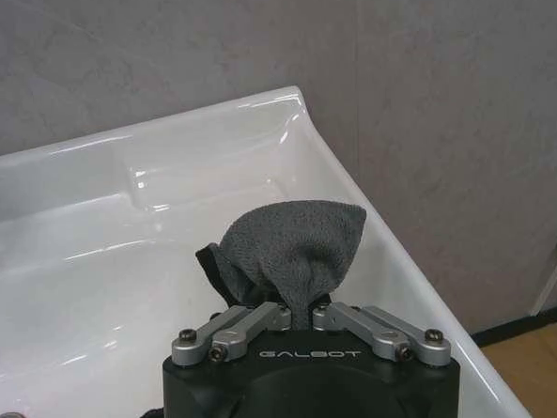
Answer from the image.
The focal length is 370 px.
* **camera range gap pixel (387, 133) over pixel (2, 259):** 14.3 cm
* **distance camera to pixel (247, 175):** 42.1 cm
* **pixel (207, 3) depth (from camera):** 37.0 cm
